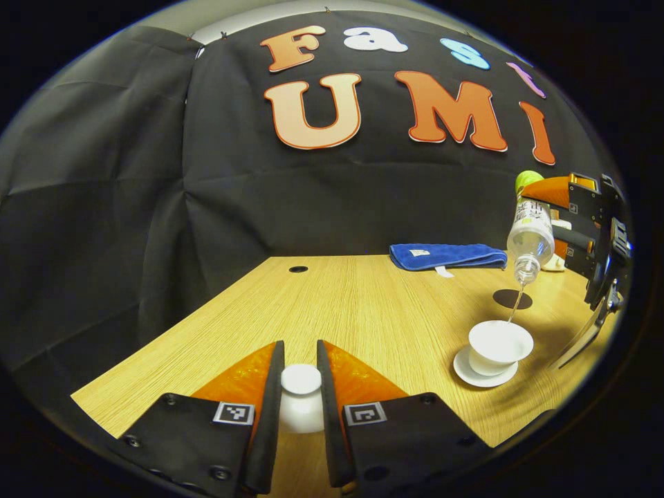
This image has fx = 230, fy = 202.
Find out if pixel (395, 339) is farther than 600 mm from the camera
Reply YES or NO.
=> NO
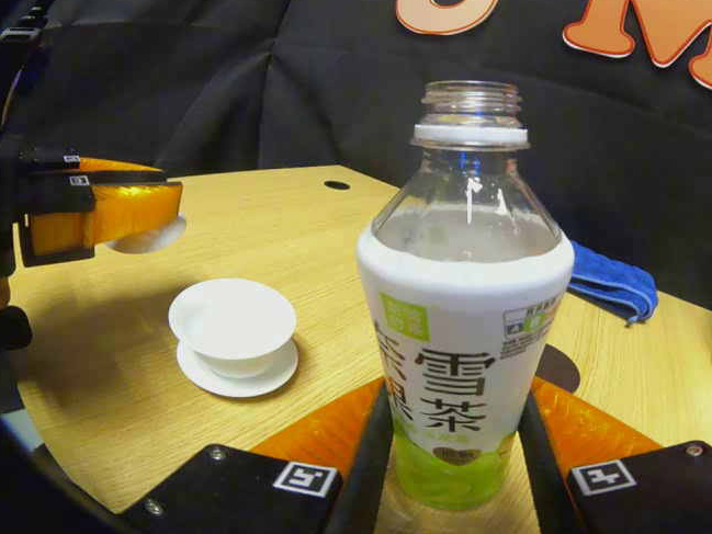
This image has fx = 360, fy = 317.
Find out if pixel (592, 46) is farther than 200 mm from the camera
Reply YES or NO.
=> YES
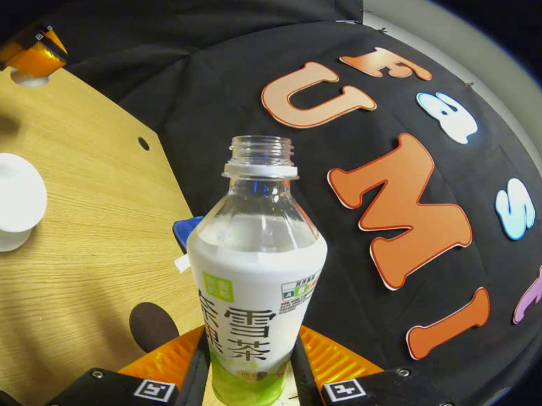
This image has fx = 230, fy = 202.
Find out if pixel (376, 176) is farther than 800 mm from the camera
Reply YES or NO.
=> NO
